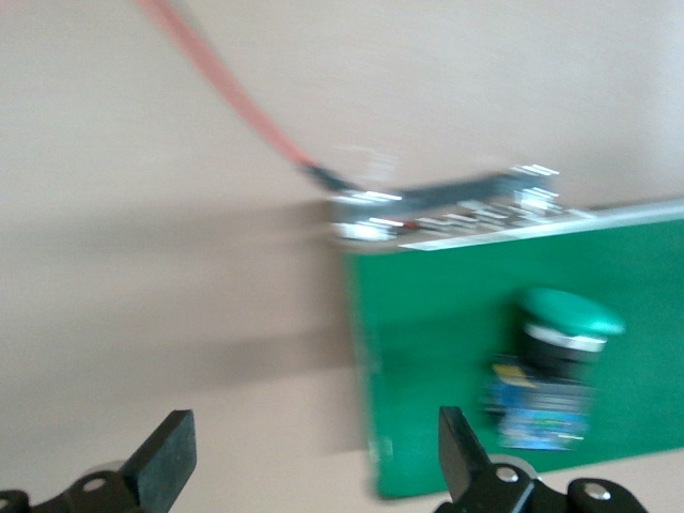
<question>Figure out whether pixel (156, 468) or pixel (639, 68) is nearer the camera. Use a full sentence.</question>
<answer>For pixel (639, 68) versus pixel (156, 468), closer to the camera is pixel (156, 468).</answer>
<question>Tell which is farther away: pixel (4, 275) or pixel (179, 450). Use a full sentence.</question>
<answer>Comparing how far pixel (4, 275) and pixel (179, 450) are from the camera, the farther is pixel (4, 275).</answer>
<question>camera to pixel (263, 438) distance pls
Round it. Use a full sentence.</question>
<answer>Pixel (263, 438) sits 30 cm from the camera.</answer>
